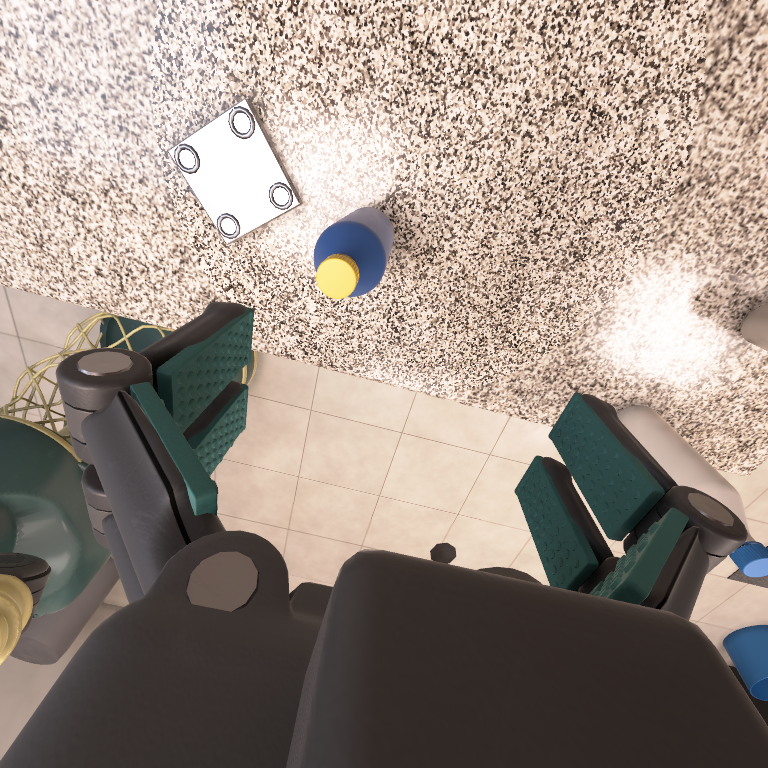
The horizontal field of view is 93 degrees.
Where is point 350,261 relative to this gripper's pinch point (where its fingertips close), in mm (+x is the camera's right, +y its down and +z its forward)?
(-34, -112, 167)

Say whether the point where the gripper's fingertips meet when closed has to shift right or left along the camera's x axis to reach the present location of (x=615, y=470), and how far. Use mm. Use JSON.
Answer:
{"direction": "right", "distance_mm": 58}

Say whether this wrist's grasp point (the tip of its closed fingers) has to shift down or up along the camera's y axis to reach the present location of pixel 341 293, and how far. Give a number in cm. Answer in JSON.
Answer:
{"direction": "up", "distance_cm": 8.6}

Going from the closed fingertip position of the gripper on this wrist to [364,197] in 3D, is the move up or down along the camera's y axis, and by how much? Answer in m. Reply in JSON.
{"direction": "up", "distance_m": 0.267}

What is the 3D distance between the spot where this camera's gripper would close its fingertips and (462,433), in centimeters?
165.8

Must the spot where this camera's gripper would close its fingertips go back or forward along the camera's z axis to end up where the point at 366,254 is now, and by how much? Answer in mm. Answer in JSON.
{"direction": "forward", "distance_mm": 199}

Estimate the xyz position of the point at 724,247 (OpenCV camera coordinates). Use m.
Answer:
(0.471, -0.189, 0.502)

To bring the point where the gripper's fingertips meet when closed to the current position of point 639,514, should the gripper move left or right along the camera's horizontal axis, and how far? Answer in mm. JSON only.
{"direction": "right", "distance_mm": 59}

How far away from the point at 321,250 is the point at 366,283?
2.02 inches

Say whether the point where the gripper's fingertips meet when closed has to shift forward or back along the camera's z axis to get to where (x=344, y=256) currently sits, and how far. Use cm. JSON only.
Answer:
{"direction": "forward", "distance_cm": 16.6}

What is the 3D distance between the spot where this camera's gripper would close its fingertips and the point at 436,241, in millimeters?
449

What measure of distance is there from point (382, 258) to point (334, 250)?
5.2 cm

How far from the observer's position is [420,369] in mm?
628

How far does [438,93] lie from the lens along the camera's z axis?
0.440 m

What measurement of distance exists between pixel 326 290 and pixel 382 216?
0.220 m

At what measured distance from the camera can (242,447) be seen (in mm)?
1875

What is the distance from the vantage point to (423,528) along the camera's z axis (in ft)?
6.856

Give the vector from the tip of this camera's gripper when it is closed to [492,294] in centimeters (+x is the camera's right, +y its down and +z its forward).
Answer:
(16.0, -14.7, 42.0)

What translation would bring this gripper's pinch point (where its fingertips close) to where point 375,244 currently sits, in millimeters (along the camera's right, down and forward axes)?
(-14, -142, 210)

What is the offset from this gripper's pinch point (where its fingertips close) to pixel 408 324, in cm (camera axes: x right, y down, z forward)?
(3.4, -10.6, 45.3)
